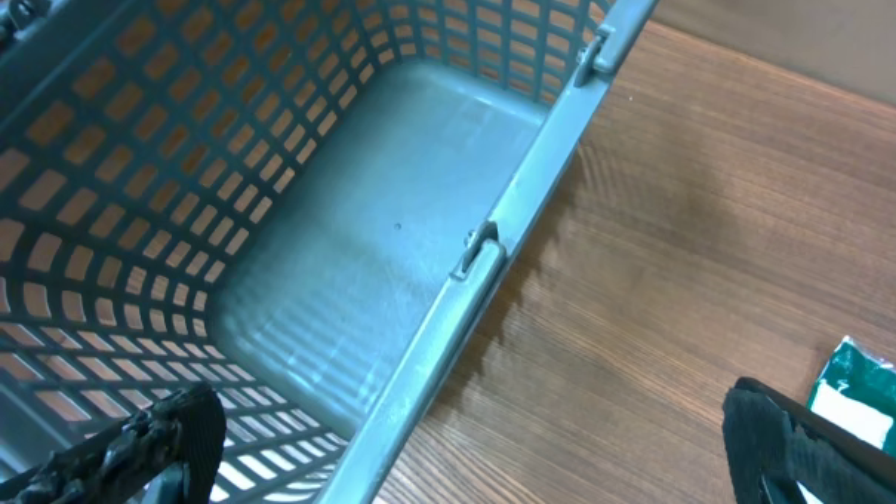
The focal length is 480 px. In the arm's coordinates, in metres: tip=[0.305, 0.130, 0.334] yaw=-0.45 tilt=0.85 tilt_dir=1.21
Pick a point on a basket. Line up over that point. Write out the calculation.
Basket: pixel (291, 134)
Where the gripper would land: (514, 429)
Gap right in the image ~ -0.201 m
Gap up in the image ~ 0.255 m
Image right, in the arm's axes = (cos(yaw), sin(yaw)) = (cos(-0.45), sin(-0.45)) = (0.900, -0.435)
Image up, in the arm's axes = (-sin(yaw), cos(yaw)) = (0.435, 0.900)
Move = gap right * image right + gap up * image up = -0.201 * (0.900, -0.435) + 0.255 * (0.435, 0.900) = (-0.070, 0.317) m
Target = tip + move = (0.305, 0.130) + (-0.070, 0.317) = (0.235, 0.447) m
Distance to move = sqrt((-0.070)**2 + 0.317**2) = 0.325 m
Lined up already (within 0.02 m)? 0.325 >= 0.02, so no
